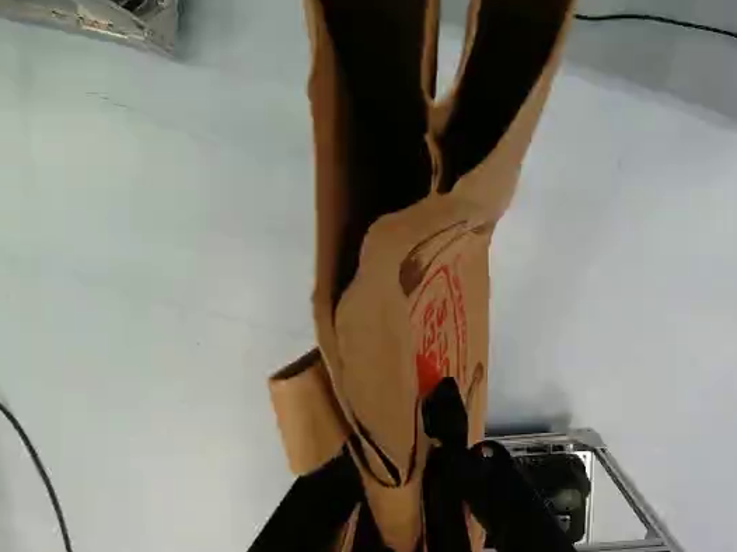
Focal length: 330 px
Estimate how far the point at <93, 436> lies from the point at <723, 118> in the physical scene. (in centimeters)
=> 151.5 centimeters
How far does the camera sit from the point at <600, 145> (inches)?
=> 22.6 inches
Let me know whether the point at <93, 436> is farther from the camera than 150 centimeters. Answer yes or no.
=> no
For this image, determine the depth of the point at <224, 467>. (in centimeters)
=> 83.7 centimeters
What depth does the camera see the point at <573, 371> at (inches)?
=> 25.7 inches
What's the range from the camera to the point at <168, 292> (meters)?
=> 0.765 meters
